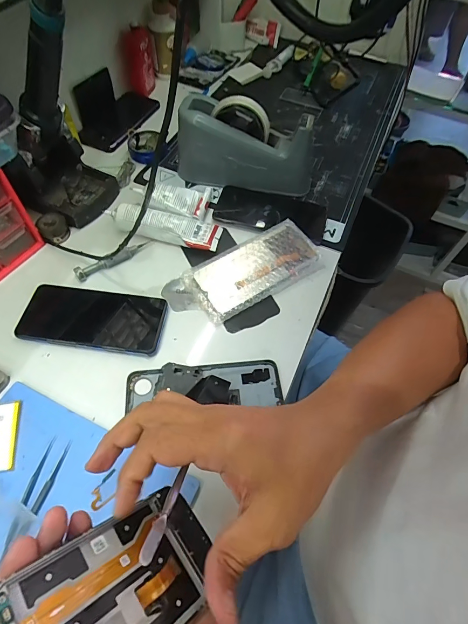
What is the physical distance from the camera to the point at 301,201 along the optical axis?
54.0cm

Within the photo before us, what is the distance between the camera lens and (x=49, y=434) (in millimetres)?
342

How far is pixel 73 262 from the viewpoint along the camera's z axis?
0.459 metres

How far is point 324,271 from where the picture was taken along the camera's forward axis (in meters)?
0.470

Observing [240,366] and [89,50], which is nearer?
[240,366]

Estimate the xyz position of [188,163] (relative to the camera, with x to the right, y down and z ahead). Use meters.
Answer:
(-0.072, -0.234, 0.555)

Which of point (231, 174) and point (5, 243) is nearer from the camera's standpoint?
point (5, 243)

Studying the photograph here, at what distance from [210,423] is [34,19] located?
0.389 meters

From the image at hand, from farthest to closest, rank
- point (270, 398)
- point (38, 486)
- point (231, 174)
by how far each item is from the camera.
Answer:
point (231, 174)
point (270, 398)
point (38, 486)

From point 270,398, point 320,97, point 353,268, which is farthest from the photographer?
point 353,268

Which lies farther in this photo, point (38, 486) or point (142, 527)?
point (38, 486)

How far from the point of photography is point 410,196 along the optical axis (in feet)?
3.931

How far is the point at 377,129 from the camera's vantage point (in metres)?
0.645

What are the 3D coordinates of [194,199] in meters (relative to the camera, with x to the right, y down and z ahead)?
(-0.057, -0.163, 0.512)

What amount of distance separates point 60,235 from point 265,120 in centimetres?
32.5

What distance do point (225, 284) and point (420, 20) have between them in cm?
63.4

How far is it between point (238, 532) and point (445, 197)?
1.309 meters

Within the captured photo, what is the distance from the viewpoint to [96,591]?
7.59 inches

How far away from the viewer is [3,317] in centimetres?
41.0

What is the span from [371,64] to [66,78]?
0.607 meters

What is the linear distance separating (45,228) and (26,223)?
0.028 m

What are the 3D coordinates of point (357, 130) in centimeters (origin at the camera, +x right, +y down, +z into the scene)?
(22.6, -33.2, 64.5)

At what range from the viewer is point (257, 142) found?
494 millimetres
